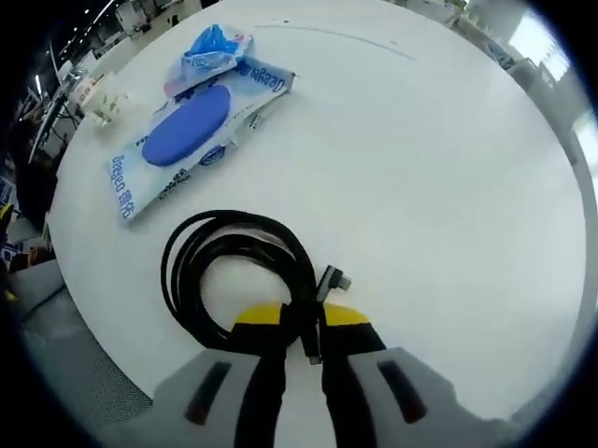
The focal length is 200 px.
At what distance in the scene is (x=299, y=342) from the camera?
116 mm

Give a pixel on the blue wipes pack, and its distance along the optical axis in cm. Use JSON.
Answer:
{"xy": [192, 139], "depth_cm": 14.2}

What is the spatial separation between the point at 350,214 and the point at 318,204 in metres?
0.02

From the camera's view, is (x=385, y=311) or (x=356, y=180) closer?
(x=385, y=311)

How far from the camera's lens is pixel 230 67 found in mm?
153

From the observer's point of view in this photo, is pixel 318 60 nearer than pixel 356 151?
No

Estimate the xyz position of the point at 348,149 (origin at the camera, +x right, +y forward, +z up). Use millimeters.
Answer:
(38, 150, 57)

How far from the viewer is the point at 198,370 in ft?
0.15

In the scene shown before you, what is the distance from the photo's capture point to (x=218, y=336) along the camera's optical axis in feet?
0.37

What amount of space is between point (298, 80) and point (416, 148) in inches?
5.46

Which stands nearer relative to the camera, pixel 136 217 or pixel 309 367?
pixel 309 367

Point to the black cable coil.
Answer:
[234,271]

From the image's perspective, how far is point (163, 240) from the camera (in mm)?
135

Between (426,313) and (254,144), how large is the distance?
19.5 cm

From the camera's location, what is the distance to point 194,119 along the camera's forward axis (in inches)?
5.82

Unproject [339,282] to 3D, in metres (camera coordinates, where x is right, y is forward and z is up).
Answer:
(0.024, 0.119, -0.040)

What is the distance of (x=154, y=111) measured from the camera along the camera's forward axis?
17.5 centimetres

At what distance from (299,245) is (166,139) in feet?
0.53

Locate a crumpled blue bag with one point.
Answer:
(214, 51)

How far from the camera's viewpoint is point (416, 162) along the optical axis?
0.482ft
